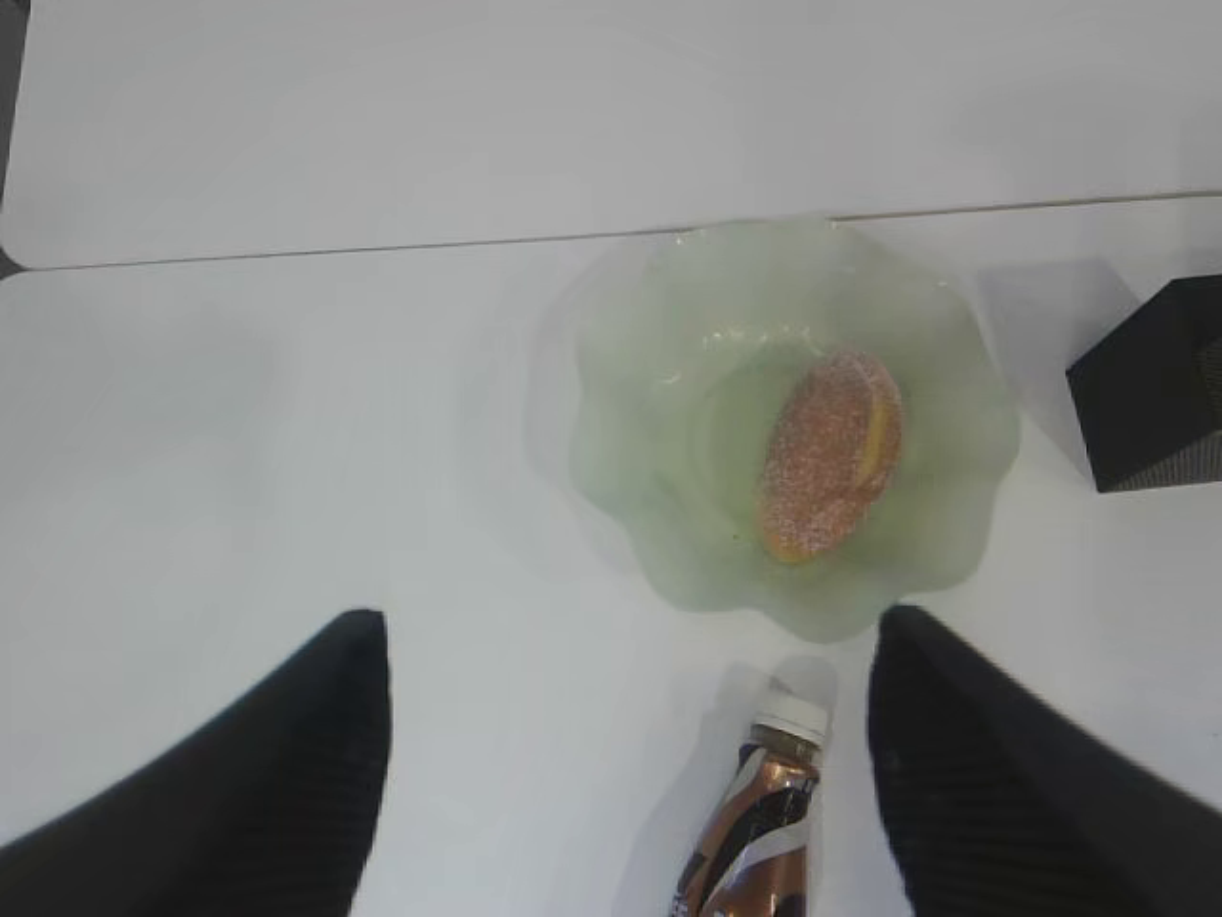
> If told to leave out the narrower object, which of the ruffled green plate at (694,354) or the bread at (833,447) would you keep?
the ruffled green plate
> If you wanted to hide one of these under the other, which would go on top, the ruffled green plate at (694,354) or the bread at (833,447)?
the ruffled green plate
